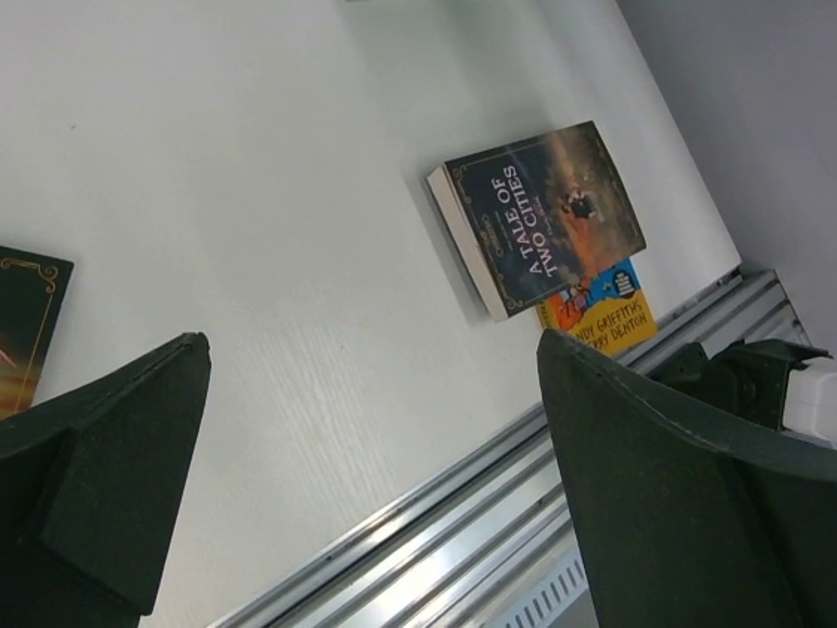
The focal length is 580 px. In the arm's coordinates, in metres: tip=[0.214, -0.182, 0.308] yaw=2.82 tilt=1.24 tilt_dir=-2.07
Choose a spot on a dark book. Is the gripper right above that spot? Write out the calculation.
Dark book: at (536, 210)
Spot straight below the gripper: (185, 422)
Gap right in the image ≈ 0.289 m
Gap up in the image ≈ 0.198 m
Image right, in the arm's axes = (cos(yaw), sin(yaw)) = (cos(2.82), sin(2.82)) = (-0.949, 0.316)
Image up, in the arm's axes = (-sin(yaw), cos(yaw)) = (-0.316, -0.949)
Move = gap right * image right + gap up * image up = 0.289 * (-0.949, 0.316) + 0.198 * (-0.316, -0.949) = (-0.337, -0.097) m
Target = tip + move = (0.214, -0.182) + (-0.337, -0.097) = (-0.123, -0.279) m
Distance to move = sqrt((-0.337)^2 + (-0.097)^2) = 0.351 m
Lined up (within 0.02 m)? 0.351 >= 0.02, so no
